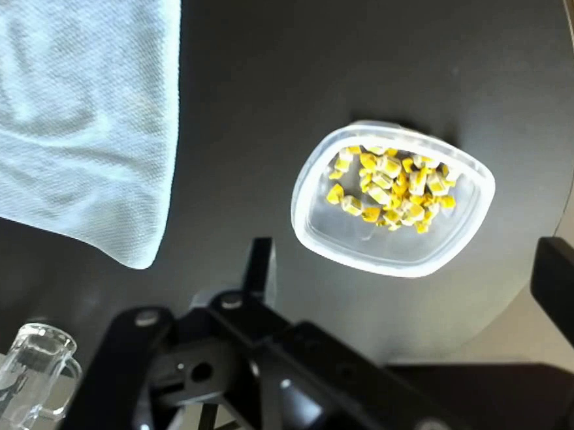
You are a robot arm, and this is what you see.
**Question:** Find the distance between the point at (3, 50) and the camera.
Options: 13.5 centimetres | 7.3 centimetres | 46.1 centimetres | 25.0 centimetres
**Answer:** 46.1 centimetres

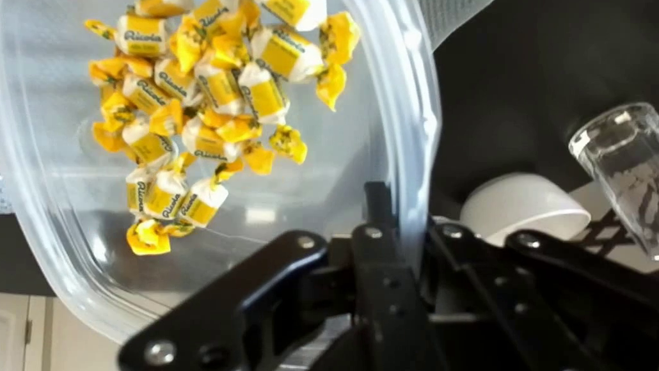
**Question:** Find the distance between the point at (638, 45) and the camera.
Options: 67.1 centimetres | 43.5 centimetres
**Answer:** 43.5 centimetres

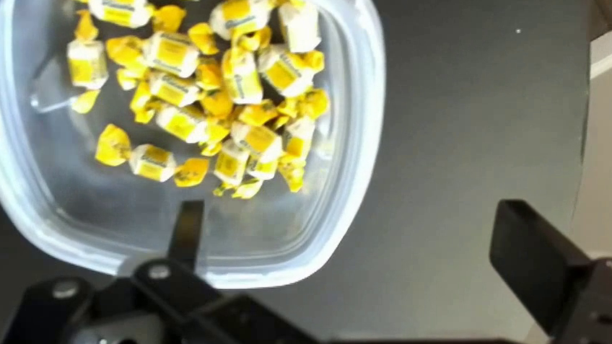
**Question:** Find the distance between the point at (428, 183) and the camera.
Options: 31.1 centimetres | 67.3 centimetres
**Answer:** 31.1 centimetres

